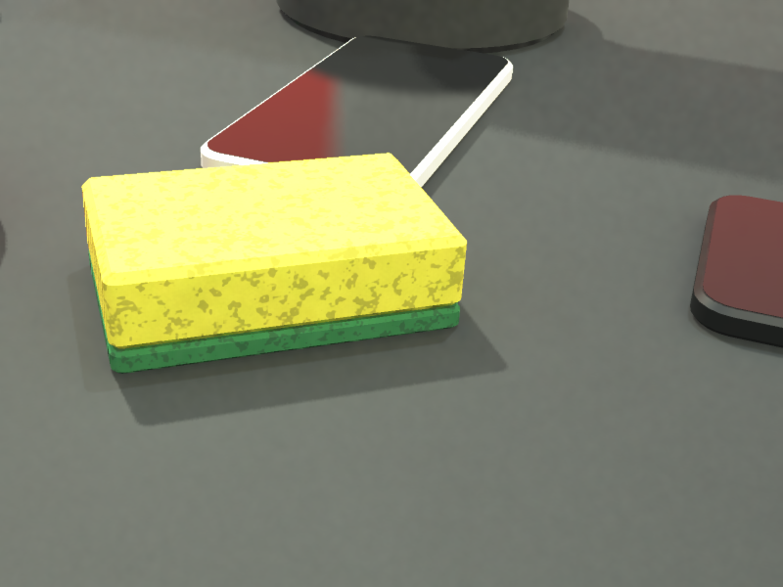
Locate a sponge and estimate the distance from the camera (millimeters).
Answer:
[267, 259], 238 millimeters

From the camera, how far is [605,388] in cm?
24.5

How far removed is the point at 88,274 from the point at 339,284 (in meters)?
0.075

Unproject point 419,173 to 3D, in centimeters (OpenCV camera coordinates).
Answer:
(0.9, -3.7, 32.9)

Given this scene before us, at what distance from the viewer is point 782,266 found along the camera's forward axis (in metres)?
0.285

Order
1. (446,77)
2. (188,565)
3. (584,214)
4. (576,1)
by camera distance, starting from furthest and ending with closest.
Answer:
(576,1) > (446,77) > (584,214) > (188,565)

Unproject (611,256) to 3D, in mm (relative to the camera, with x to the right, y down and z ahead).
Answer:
(63, -11, 303)

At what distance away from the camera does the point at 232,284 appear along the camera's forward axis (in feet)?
0.774

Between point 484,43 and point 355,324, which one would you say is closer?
point 355,324

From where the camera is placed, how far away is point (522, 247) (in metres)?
0.305

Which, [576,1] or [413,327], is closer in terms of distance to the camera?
[413,327]

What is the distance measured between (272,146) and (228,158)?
0.63 inches

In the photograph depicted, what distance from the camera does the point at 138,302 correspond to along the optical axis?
9.08 inches

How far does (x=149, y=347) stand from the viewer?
0.782 ft

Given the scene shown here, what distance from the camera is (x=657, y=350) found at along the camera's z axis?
260 millimetres

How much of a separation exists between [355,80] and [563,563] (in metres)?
0.246

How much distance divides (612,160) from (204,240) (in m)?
0.174

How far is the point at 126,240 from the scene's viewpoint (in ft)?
0.790
